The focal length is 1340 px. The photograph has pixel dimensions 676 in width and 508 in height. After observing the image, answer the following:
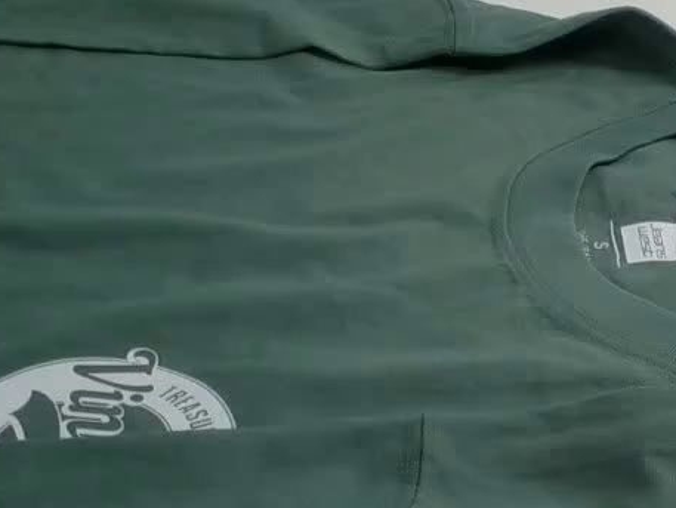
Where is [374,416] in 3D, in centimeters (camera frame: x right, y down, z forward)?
(1.0, 4.4, 36.6)

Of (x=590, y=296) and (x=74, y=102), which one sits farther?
(x=74, y=102)

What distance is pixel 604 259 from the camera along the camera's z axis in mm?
437

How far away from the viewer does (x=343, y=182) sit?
48.3cm

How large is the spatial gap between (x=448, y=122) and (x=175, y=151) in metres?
0.105

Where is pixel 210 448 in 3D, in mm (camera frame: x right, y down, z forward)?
(-33, 51, 359)

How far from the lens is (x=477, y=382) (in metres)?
0.381

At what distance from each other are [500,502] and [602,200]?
6.48 inches

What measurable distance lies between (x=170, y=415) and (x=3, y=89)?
0.224 m

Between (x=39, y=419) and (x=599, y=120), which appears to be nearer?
(x=39, y=419)

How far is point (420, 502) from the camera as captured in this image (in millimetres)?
338

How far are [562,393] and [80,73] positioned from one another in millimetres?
272

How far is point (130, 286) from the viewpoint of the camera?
1.401 feet

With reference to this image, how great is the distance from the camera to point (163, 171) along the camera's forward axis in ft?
1.606

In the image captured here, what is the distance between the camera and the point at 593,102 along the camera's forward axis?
536 mm

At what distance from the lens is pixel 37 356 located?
0.397 meters

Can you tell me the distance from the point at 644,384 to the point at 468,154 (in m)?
0.148

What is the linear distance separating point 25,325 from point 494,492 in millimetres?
154

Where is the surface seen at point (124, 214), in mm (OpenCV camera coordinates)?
(-71, -13, 461)

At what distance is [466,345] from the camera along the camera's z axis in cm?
39.8
